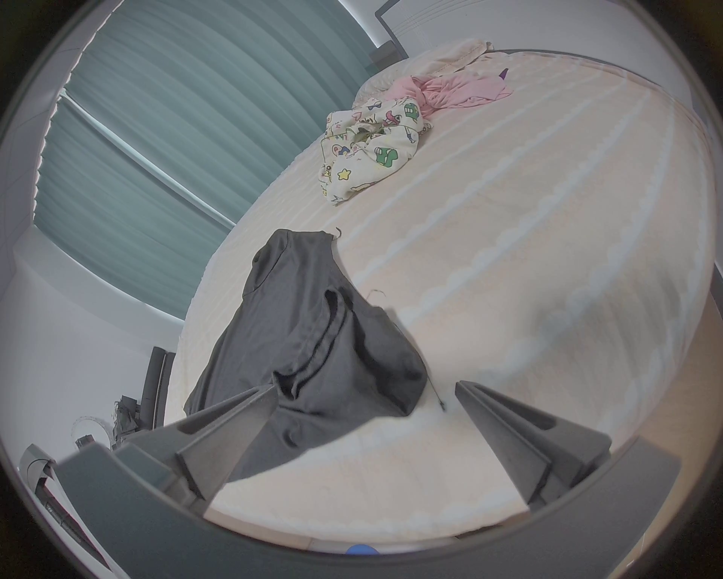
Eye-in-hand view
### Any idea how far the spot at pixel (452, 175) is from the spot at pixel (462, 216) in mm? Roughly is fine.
77 mm

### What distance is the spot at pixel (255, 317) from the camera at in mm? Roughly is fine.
329 mm

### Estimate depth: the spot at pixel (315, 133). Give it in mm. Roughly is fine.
1199 mm

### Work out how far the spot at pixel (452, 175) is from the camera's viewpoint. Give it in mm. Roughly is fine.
212 mm

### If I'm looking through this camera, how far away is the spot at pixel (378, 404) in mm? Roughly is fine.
123 mm

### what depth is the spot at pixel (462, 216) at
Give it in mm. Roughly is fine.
179 mm

